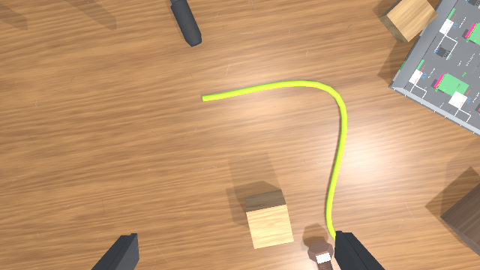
Q1. Give the end-effector-frame move to the block at <407, 19>, all three parts. Measure in inches. A rough figure will do.
A1. The TCP reaches the block at <407, 19> after a tool-frame translation of 6 inches right, 4 inches up and 9 inches forward.

Q2. Robot, how far forward along the gripper's axis is the plug at <186, 22> from your fingertips in inches? A rough figure will do.
A2. Along the tool axis, the plug at <186, 22> sits beyond the tool tip by 9 inches.

Q3. Does the end effector need a leftward or rightward shift to align with the cube at <268, 219>?
A3. For alignment with the cube at <268, 219>, the direction of travel is right.

Q4. is pixel <375, 77> left of the jaws
Write 1 for yes and 0 for no.
A4. 0

Q5. Could you say whether pixel <321, 123> or pixel <429, 220> is closer to the end effector tips?
A5. The fingertips lie closer to one of pixel <321, 123> and pixel <429, 220>: pixel <321, 123>.

Q6. On which side, left or right, of the fingers is the plug at <186, 22>?
A6. In this image, the plug at <186, 22> sits on the gripper's left.

